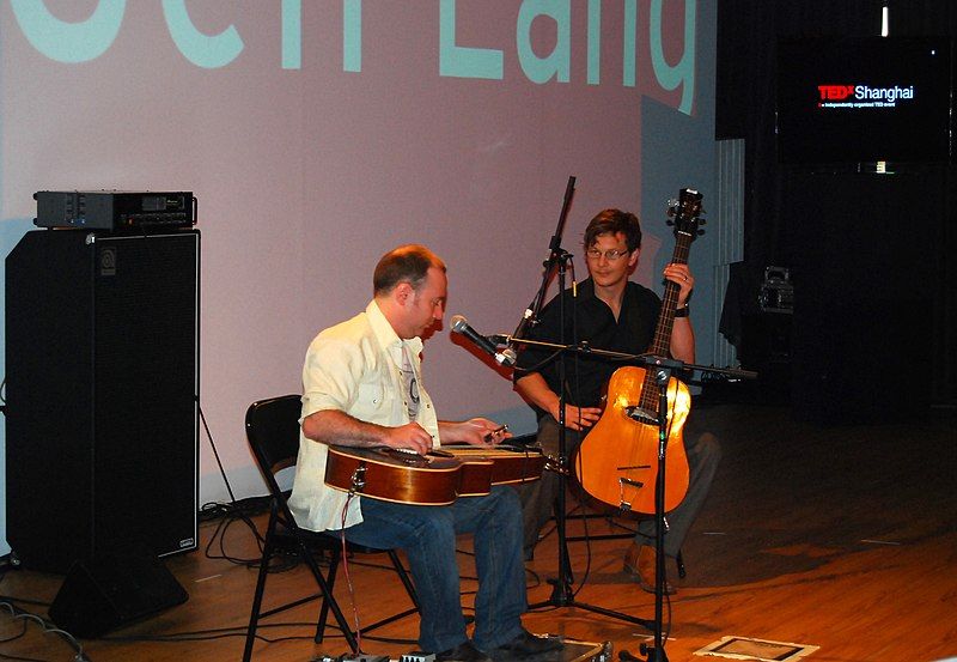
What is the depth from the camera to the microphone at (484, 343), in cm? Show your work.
Edge pixels: (451, 318), (515, 363)
Actual size across the line of sight ≈ 22.0 cm
Apparent size = √((515 - 451)² + (363 - 318)²) = 78 px
Focal length ≈ 1440 px
Distance = focal length × actual size / apparent size = 1440 × 22.0 / 78 = 406.2 cm
